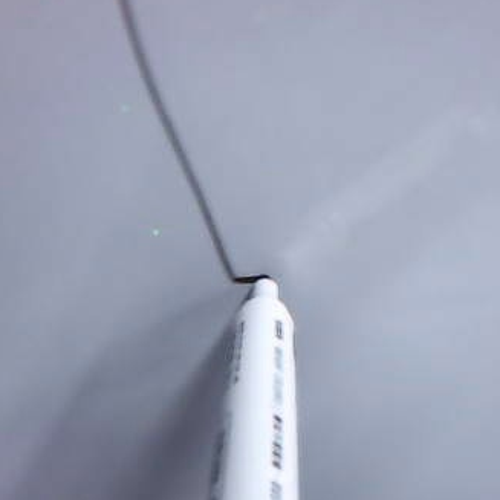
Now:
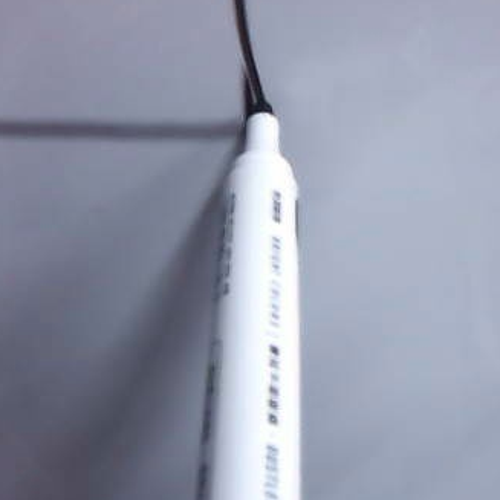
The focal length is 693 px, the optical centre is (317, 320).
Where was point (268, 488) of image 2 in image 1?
moved
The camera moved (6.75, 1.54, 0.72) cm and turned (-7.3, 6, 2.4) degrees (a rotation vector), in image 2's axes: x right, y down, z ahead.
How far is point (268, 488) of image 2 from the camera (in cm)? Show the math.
Same point in image 1: it moved, so can't triangulate
Estimated depth ≈ 9.8 cm
